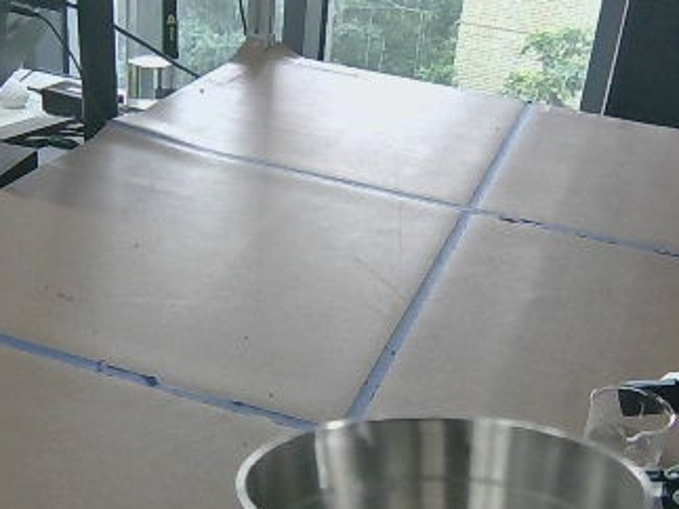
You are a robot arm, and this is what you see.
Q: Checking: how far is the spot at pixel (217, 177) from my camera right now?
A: 97 cm.
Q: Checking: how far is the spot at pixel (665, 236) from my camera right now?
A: 95 cm.
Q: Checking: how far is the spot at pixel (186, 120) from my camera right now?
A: 111 cm.
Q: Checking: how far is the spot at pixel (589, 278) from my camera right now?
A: 85 cm.
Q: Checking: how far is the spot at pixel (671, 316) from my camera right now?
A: 80 cm.
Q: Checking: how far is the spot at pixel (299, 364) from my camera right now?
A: 69 cm.
